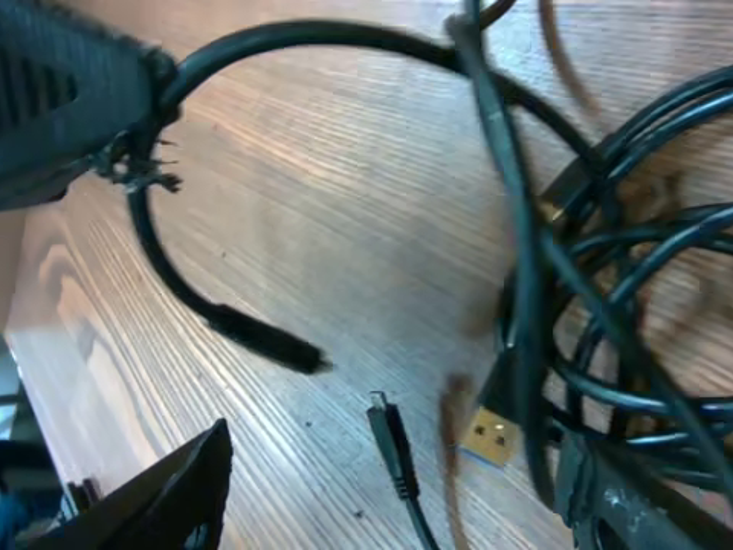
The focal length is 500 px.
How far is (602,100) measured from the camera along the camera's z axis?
6.54 inches

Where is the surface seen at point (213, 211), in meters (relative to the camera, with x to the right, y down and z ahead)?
(-0.105, -0.044, 0.350)

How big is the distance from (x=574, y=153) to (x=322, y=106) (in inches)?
6.10

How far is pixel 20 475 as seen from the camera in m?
2.02

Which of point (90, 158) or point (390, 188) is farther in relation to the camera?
point (390, 188)

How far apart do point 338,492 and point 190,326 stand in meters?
0.18

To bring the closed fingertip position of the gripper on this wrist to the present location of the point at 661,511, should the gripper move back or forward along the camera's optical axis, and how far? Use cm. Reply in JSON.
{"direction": "back", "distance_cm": 3.3}

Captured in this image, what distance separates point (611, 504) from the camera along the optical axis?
0.07m

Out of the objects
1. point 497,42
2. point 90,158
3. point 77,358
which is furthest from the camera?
point 77,358

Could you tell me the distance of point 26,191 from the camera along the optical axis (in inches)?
4.97

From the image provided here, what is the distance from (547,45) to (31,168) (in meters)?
0.17

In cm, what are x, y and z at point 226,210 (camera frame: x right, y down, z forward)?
(-9.2, -4.3, 33.7)

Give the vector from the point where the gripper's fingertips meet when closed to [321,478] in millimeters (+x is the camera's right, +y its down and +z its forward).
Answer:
(-29, 70, 162)

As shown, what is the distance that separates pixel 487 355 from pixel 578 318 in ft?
0.13

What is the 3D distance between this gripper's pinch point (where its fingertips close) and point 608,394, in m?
0.07

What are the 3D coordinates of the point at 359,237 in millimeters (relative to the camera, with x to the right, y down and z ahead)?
(-3, -19, 247)

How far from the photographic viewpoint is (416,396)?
0.22m

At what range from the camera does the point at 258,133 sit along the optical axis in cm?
31.6

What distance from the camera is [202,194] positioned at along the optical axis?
362 millimetres

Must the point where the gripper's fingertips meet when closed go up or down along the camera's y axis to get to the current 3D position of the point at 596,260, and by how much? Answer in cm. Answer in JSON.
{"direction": "up", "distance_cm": 3.9}

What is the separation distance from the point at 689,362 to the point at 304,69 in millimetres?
244

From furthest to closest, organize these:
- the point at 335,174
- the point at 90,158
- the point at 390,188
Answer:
the point at 335,174 > the point at 390,188 > the point at 90,158

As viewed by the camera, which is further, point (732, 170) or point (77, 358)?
point (77, 358)

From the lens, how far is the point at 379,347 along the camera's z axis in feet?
0.77

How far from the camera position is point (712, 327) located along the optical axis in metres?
0.14

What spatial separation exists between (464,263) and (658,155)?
0.265ft

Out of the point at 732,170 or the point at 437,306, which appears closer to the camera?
the point at 732,170
